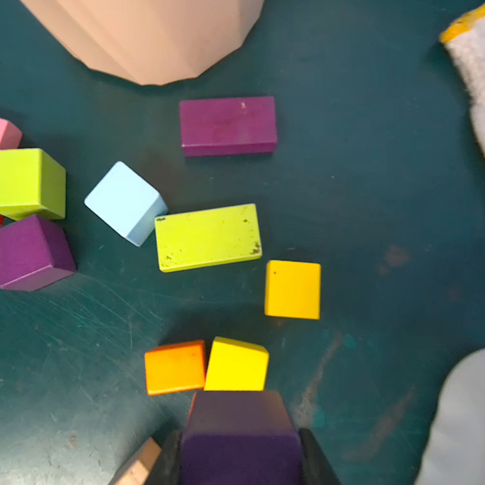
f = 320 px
the purple brick at pixel (223,125) len: 0.058 m.
farther one between the purple brick at pixel (223,125) and the matte dark-purple painted cube at pixel (27,247): The purple brick.
